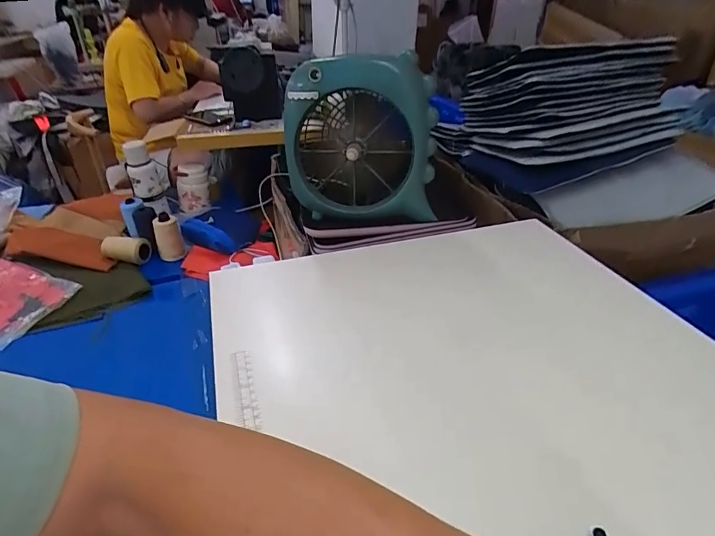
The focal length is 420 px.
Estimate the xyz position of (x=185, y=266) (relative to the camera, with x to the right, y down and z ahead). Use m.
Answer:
(-0.432, -0.003, 1.026)

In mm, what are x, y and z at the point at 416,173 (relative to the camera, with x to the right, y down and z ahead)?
(97, -157, 714)

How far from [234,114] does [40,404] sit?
51.02 inches

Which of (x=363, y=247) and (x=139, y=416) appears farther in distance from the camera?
(x=363, y=247)

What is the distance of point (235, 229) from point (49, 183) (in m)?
1.569

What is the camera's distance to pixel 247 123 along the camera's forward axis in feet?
4.081

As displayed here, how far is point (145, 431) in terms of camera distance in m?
0.234

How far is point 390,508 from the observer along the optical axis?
23.9 cm

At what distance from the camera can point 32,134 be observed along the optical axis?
2.001 meters

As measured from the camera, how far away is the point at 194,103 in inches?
61.69

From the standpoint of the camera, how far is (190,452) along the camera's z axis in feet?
0.759

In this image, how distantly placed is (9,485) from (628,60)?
1259 millimetres

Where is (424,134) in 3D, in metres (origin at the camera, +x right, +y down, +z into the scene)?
(0.103, -0.210, 0.673)

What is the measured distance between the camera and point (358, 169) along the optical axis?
2.362 ft

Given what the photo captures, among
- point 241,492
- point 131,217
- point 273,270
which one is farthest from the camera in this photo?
point 131,217

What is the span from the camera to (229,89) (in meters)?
1.334

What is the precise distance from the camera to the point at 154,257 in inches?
40.43

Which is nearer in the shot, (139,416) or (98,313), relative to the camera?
(139,416)

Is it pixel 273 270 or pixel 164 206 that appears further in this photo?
pixel 164 206

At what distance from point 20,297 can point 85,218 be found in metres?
0.353

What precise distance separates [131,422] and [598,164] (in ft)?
3.121

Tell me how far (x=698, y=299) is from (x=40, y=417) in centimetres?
105.7

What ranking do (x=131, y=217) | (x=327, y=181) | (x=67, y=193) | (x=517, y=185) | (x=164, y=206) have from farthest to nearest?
1. (x=67, y=193)
2. (x=164, y=206)
3. (x=131, y=217)
4. (x=517, y=185)
5. (x=327, y=181)
